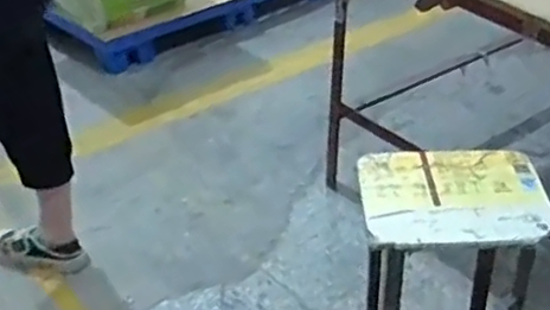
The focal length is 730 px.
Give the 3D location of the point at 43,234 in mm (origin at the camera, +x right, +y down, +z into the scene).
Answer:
(-563, 198, 1879)

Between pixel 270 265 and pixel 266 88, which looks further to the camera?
pixel 266 88

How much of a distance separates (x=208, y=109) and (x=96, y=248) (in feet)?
3.106

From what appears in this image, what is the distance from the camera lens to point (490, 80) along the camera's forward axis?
8.258ft

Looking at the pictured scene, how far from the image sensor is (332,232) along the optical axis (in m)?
2.058

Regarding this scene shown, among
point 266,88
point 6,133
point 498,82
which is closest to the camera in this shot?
point 6,133

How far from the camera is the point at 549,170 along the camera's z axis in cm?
226.1

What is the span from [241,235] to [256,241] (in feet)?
0.148

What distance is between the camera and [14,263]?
1.885m

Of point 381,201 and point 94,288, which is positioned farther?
point 94,288

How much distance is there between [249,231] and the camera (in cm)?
203.8

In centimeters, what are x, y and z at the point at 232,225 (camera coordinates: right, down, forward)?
(-11.4, 19.5, 204.9)

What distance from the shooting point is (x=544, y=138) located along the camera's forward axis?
2.462 m

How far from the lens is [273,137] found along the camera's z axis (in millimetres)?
2454

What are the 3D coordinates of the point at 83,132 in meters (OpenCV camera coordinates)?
(-0.635, -0.072, 2.579)

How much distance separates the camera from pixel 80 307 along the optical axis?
6.023 feet

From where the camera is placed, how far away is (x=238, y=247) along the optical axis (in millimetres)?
1983

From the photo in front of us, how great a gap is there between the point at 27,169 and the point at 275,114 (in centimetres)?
99.0

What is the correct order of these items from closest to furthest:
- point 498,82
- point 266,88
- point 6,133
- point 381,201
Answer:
point 381,201 < point 6,133 < point 498,82 < point 266,88

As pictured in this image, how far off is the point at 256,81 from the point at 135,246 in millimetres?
1009

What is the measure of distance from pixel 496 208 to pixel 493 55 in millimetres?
1466

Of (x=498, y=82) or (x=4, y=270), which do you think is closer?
(x=4, y=270)

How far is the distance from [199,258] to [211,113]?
0.899 metres
